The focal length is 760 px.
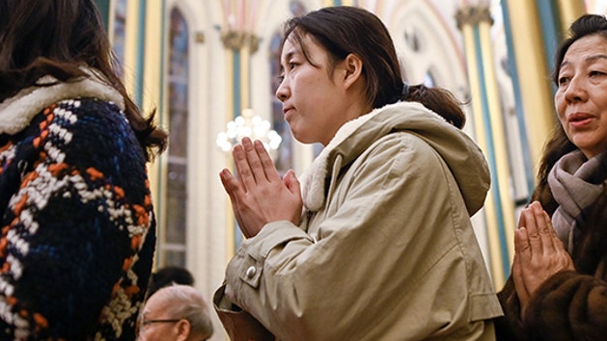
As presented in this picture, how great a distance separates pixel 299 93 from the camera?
161 cm

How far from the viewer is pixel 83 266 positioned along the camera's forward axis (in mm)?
953

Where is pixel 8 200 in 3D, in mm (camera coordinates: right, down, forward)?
(-394, 40, 1044)

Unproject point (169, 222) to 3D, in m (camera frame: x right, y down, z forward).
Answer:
(-2.26, 0.87, 13.05)

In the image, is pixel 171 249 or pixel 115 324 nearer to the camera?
pixel 115 324

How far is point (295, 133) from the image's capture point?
1.66 metres

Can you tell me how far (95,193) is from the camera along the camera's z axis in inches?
39.2

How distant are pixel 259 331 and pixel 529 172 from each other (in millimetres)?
3781

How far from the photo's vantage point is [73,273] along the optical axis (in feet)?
3.10

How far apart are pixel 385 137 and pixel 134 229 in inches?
21.2

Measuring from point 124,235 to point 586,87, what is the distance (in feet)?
3.51

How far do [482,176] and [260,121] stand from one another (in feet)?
31.7

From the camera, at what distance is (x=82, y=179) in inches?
39.4

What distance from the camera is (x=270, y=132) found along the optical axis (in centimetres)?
1104

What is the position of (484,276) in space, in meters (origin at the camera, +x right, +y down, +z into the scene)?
(0.32, 0.19, 1.33)

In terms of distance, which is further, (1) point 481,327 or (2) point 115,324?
(1) point 481,327

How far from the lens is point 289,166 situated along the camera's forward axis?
14.1 m

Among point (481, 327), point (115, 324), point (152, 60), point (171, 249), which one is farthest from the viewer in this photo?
point (171, 249)

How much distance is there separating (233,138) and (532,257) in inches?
393

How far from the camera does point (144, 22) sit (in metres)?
10.2

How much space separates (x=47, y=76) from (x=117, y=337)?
40cm

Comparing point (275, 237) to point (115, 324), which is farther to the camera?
point (275, 237)

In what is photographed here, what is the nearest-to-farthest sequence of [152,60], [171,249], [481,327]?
1. [481,327]
2. [152,60]
3. [171,249]
